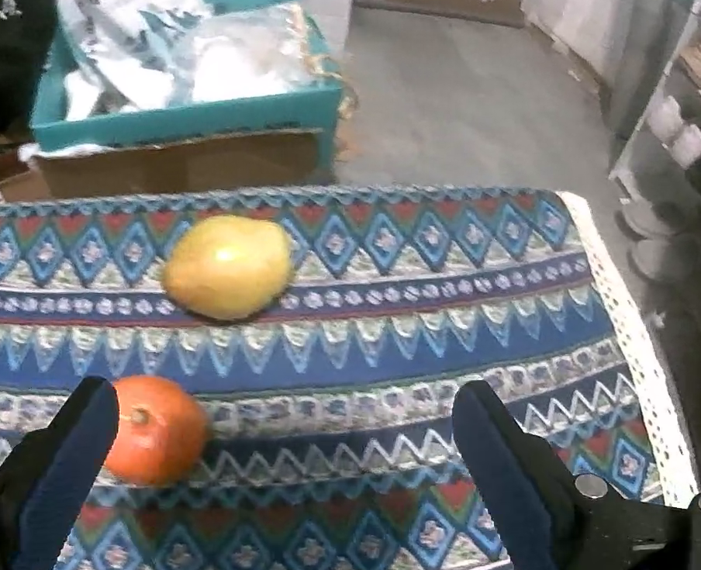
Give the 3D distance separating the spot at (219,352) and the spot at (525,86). 133.6cm
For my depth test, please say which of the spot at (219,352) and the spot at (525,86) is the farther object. the spot at (525,86)
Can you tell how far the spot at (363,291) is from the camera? 33.7cm
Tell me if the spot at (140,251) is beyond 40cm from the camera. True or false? false
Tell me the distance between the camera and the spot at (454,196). 37.4cm
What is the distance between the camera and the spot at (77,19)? 41.1cm
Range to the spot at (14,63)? 47.5cm
